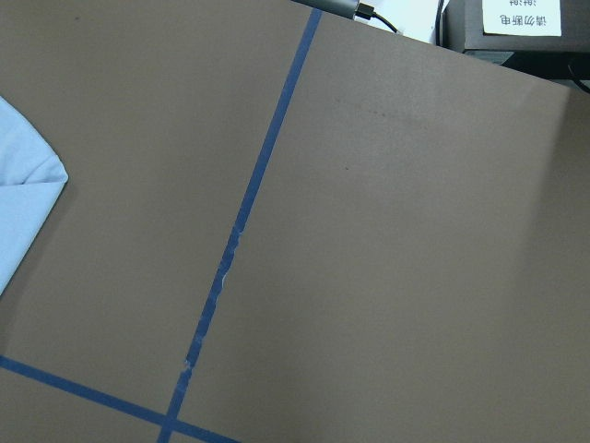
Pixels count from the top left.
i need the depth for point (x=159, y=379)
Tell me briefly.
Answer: Roughly 37.9 cm from the viewpoint.
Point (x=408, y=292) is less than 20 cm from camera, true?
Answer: no
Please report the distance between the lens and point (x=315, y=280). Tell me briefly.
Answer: Around 38.5 cm.
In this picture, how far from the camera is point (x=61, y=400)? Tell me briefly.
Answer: About 37.8 cm from the camera.
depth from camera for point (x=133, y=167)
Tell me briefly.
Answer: Estimated at 39.6 cm.
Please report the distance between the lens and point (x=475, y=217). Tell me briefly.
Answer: Depth: 38.8 cm.
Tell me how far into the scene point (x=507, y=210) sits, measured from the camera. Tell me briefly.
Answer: Depth: 38.8 cm.
